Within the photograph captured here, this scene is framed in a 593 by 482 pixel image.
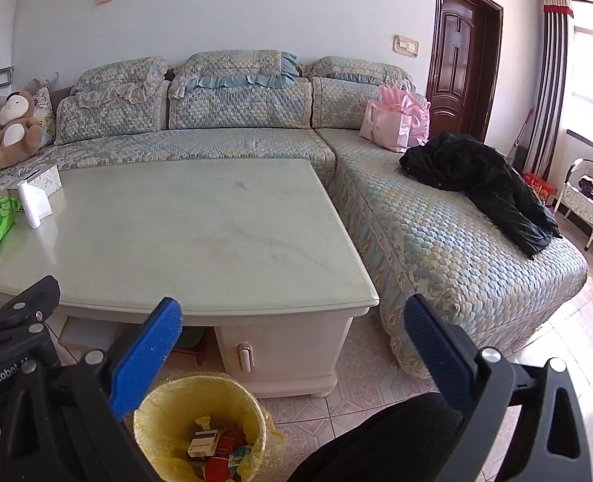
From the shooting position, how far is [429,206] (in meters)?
0.87

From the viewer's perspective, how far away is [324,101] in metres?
1.63

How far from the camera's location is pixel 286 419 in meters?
0.66

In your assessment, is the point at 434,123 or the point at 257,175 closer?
the point at 257,175

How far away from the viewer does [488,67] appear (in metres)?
2.01

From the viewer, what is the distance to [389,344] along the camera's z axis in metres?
0.89

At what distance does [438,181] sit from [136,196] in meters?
1.09

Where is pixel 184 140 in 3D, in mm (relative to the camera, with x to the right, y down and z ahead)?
(-598, -529, 1319)

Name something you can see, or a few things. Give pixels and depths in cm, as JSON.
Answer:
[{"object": "tiled floor", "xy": [366, 378], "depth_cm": 78.3}]

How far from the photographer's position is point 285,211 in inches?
25.89

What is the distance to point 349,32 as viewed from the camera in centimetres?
166.9

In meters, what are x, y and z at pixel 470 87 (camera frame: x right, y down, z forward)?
(1.965, -1.672, 2.271)

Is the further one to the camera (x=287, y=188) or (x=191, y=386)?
(x=287, y=188)

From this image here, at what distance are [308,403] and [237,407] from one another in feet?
0.95

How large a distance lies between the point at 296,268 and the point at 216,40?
191.3 cm

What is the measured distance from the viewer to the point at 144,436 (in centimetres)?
35.4

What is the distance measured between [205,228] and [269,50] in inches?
63.65

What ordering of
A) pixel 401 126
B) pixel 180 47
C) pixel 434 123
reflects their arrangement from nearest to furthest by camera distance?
1. pixel 401 126
2. pixel 180 47
3. pixel 434 123
